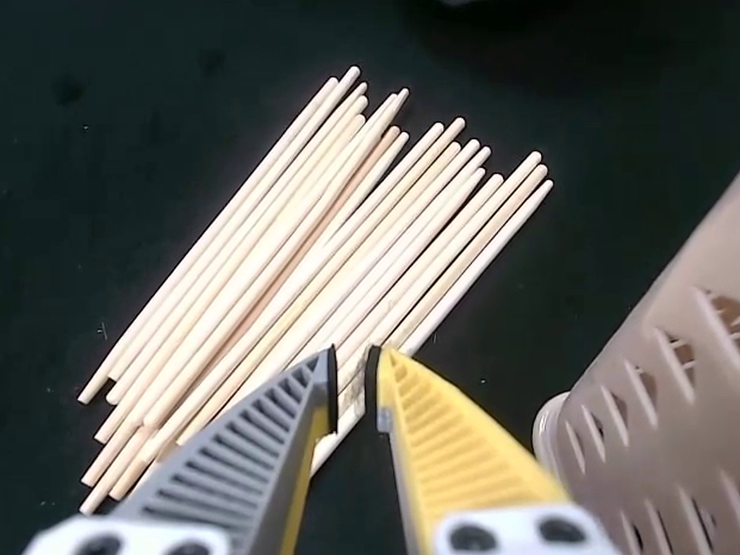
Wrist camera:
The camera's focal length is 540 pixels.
Prompt: Say how far the spot at pixel <672, 130> is from the spot at pixel <76, 481>.
a. 30.3 cm
b. 19.3 cm
Response: a

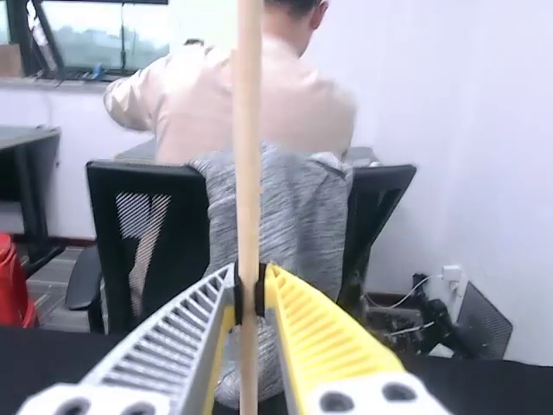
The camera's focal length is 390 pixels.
Prompt: Say how far the spot at pixel <130, 352> is from the spot at pixel <151, 32>.
a. 125.1 cm
b. 237.7 cm
Response: b

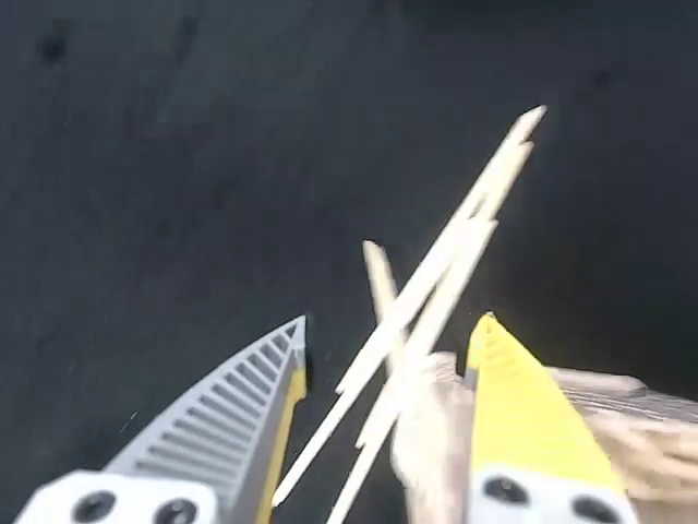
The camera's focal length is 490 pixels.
Prompt: Say how far the spot at pixel <525, 430> is from the spot at pixel <116, 308>.
a. 14.5 cm
b. 8.4 cm
c. 25.1 cm
Response: c

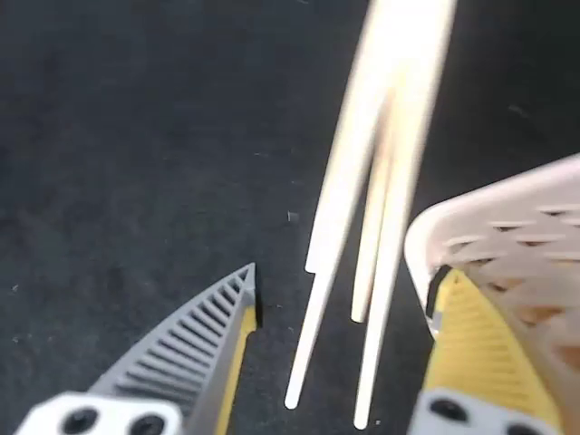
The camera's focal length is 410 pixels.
Prompt: Say how far the spot at pixel <488, 125> is from the spot at pixel <76, 65>.
a. 9.3 cm
b. 31.7 cm
c. 17.2 cm
Response: c

